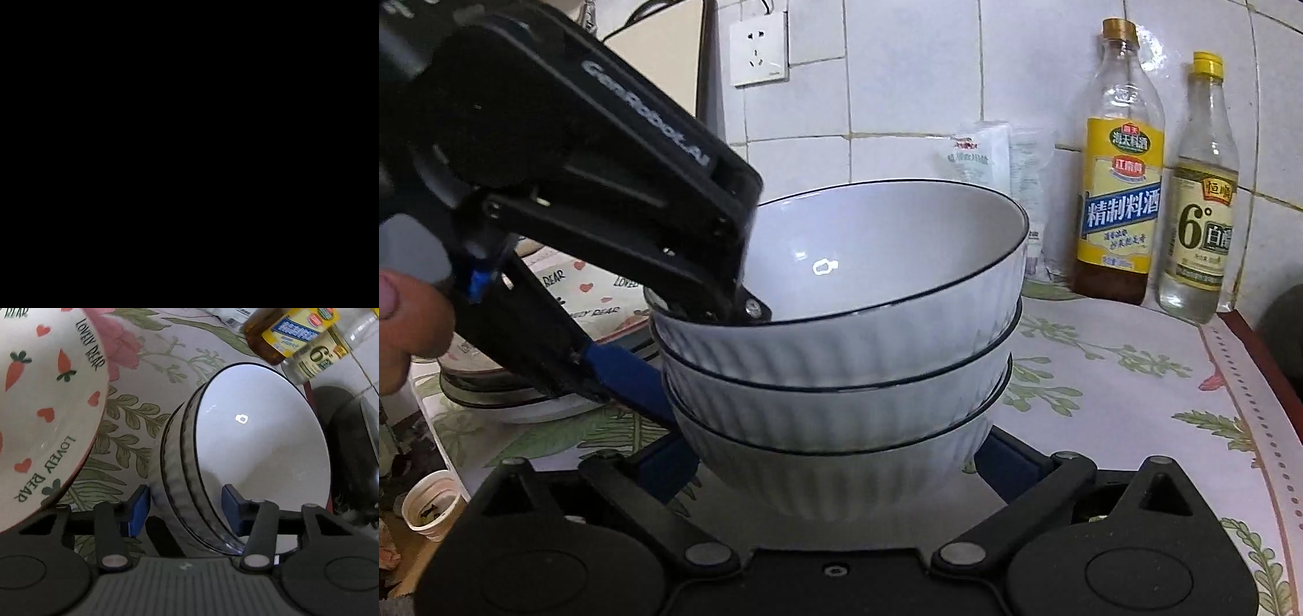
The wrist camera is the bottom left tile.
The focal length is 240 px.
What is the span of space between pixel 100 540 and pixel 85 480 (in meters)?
0.105

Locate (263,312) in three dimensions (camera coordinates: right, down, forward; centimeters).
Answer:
(13.1, -25.6, 35.0)

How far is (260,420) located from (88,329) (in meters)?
0.150

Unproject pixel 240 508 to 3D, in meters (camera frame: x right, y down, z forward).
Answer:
(0.024, 0.022, 0.111)

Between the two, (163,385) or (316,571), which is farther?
(163,385)

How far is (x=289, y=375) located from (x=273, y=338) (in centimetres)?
10.0

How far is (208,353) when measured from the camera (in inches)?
11.80

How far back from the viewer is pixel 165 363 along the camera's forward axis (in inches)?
9.79

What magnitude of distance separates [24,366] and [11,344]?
0.082 feet

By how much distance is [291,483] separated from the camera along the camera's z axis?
178 mm

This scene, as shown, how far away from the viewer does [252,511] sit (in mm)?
109

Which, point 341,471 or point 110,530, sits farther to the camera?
point 341,471

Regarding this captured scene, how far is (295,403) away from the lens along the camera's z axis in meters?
0.169

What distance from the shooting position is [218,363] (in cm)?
30.6

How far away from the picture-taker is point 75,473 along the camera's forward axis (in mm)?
118

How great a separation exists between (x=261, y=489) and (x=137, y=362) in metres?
0.169

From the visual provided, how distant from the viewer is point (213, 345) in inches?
12.32

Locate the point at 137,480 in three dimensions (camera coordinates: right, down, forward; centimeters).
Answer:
(-4.1, 1.5, 19.0)

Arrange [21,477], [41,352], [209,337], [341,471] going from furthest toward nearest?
1. [341,471]
2. [209,337]
3. [41,352]
4. [21,477]

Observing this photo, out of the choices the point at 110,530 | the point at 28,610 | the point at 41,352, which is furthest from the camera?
the point at 41,352

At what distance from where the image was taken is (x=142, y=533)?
178 millimetres

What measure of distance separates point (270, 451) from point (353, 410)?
349mm

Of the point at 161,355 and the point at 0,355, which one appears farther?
the point at 161,355
